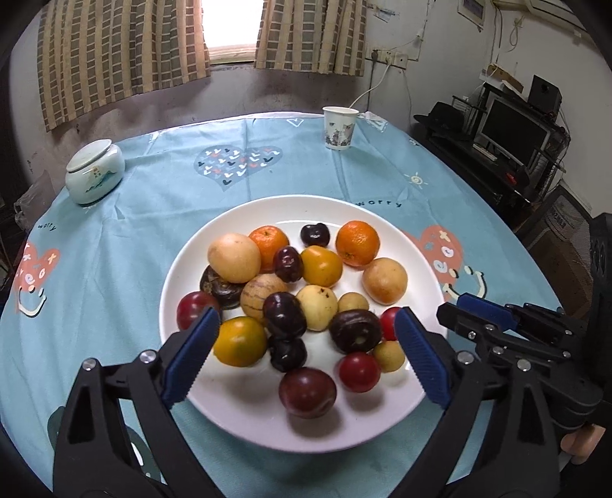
The depth of the point at x=302, y=188 is 350 mm.
The vector from the point at x=296, y=328 to the point at x=361, y=69 has a length of 1069 mm.
The point at x=361, y=69 lies at roughly 801 mm from the camera.
Relative to the camera, the point at x=224, y=112 sits at a depth of 902 mm.
A string stretched from the point at x=192, y=152 to the point at x=327, y=283 would measure 388 mm.
Looking at the point at x=296, y=328 and the point at x=327, y=283, the camera sits closer to the point at x=296, y=328.
distance from the point at x=224, y=112 to the point at x=374, y=397 is roughly 1117 mm
Looking through the camera, the point at x=374, y=397 is about 154 mm away.
